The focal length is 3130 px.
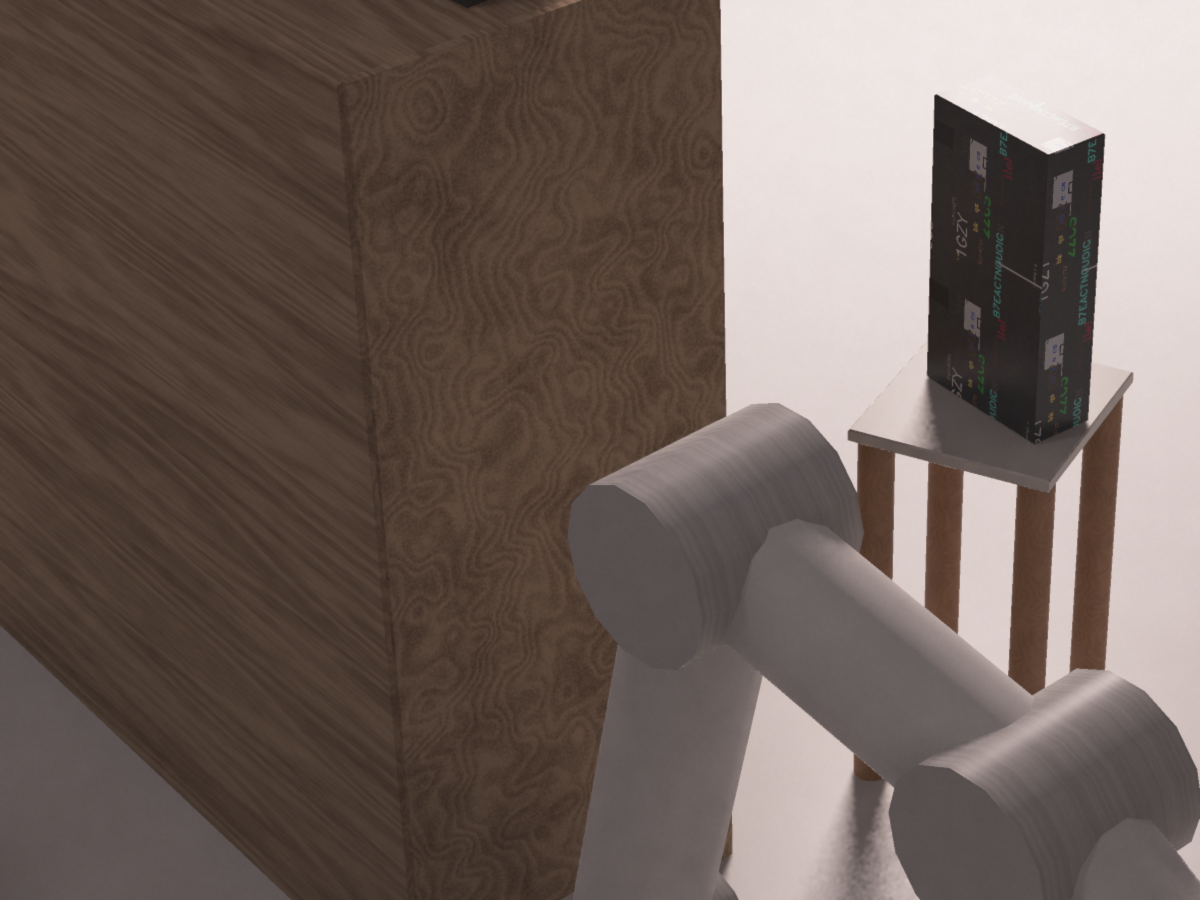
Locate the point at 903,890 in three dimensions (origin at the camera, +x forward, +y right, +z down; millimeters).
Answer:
(1755, 170, 247)

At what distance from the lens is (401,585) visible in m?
1.530

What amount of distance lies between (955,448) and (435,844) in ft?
1.152

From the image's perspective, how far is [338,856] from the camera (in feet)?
5.542

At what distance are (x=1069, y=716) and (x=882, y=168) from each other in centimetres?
125.1

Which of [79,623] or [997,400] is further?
[79,623]

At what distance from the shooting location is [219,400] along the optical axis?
1.600 m

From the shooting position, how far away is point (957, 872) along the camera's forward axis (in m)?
1.267

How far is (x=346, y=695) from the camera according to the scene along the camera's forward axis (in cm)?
160.5

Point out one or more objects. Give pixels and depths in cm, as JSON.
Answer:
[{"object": "box", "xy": [1013, 256], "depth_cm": 164.8}]

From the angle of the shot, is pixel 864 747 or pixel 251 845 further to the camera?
pixel 251 845

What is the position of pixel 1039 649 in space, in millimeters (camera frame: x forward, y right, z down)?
(1730, 243, 110)

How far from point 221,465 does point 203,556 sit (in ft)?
0.268

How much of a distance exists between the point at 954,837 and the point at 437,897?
454mm

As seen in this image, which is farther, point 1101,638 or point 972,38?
point 972,38

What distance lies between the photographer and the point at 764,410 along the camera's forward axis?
53.45 inches

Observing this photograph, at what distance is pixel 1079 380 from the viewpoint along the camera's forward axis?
168.8cm

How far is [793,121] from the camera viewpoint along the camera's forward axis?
254.8 centimetres
